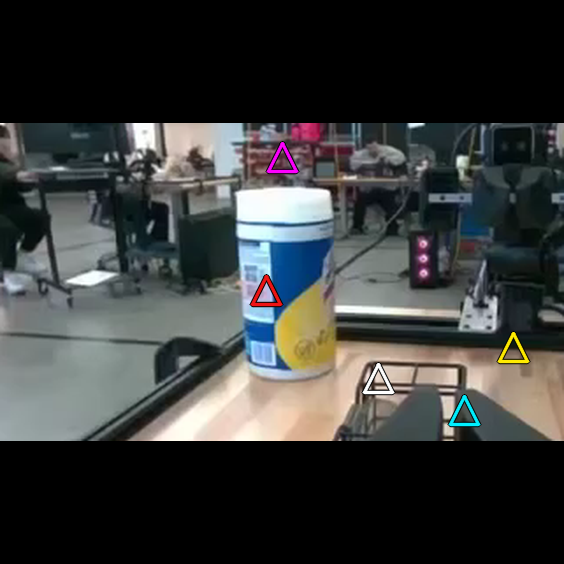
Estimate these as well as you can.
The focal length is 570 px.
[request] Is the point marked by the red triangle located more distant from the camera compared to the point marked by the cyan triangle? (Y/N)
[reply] Y
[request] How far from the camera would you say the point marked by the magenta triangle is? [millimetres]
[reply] I'd estimate 4595 millimeters.
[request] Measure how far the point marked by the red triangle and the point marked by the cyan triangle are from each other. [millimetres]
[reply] Looks like 452 millimeters.
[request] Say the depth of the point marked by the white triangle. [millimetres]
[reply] 520 millimeters.
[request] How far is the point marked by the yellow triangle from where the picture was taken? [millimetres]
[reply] Maybe 564 millimeters.
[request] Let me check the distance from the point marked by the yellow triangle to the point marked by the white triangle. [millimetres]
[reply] About 160 millimeters apart.
